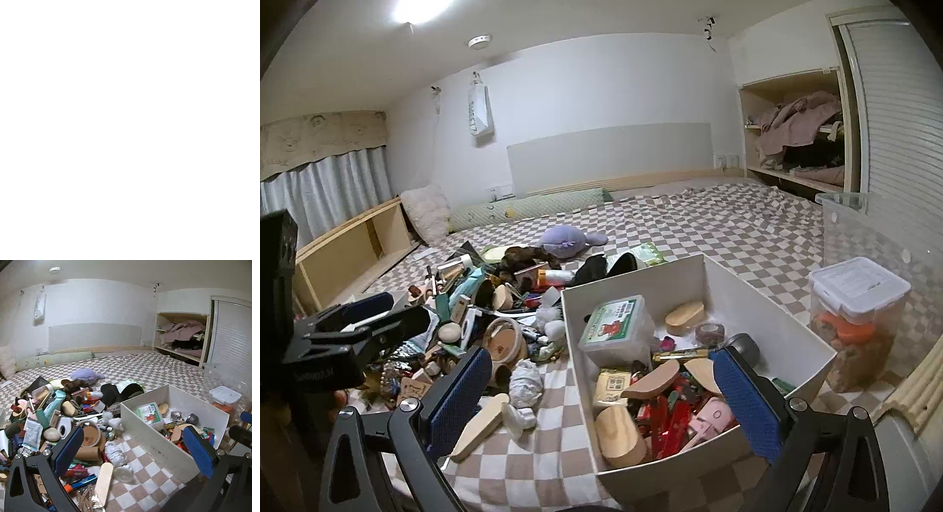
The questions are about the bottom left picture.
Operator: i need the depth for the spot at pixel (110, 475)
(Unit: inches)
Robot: Around 9.3 inches.
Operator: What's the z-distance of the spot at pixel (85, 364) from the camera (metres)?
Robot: Roughly 1.063 metres from the viewpoint.
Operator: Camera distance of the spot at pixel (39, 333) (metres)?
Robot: I'd estimate 0.932 metres.
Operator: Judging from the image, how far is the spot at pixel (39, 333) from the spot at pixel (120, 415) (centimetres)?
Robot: Around 123.7 centimetres, point to point.
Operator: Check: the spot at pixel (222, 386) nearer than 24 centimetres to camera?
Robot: No.
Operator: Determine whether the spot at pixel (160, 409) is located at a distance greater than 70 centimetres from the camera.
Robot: No.
